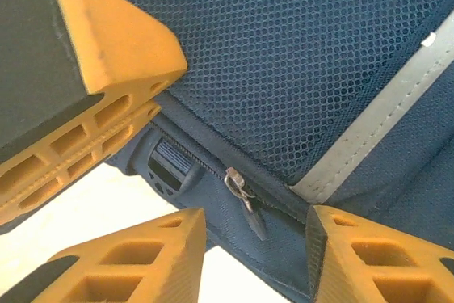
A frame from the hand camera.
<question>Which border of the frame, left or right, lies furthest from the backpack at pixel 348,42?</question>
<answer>Left.</answer>
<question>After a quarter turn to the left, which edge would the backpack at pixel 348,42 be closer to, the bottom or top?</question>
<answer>Top.</answer>
